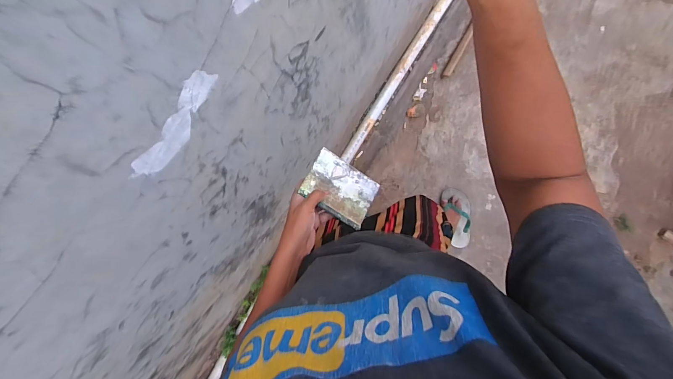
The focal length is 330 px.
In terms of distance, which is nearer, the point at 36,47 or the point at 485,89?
the point at 36,47

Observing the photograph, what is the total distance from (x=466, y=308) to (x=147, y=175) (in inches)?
13.36

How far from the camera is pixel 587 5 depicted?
1314 millimetres

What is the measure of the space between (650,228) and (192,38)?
1700 millimetres

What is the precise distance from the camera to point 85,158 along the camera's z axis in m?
0.273

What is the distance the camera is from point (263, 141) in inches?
23.07

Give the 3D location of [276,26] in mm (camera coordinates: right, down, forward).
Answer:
(-75, -203, 411)

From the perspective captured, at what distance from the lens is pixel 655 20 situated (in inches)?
50.76

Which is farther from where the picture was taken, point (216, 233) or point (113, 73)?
point (216, 233)

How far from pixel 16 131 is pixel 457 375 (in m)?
0.326

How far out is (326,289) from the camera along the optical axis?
1.068 ft

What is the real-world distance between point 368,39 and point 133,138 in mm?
626

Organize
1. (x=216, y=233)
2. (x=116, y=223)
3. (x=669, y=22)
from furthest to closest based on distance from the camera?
(x=669, y=22) → (x=216, y=233) → (x=116, y=223)

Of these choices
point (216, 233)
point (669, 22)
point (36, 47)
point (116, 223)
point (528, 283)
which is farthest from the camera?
point (669, 22)

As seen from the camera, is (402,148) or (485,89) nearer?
(485,89)

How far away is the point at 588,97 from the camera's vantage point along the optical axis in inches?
51.06

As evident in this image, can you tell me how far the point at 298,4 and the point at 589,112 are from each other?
136.4cm

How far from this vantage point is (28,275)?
0.958 feet

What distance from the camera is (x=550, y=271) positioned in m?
0.232

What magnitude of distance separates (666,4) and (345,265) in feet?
5.769

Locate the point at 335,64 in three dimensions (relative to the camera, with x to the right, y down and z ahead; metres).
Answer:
(-0.003, -0.262, 0.694)

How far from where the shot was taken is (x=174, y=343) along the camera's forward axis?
32.63 inches

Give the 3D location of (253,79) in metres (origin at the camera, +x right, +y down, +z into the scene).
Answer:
(-0.109, -0.145, 0.435)
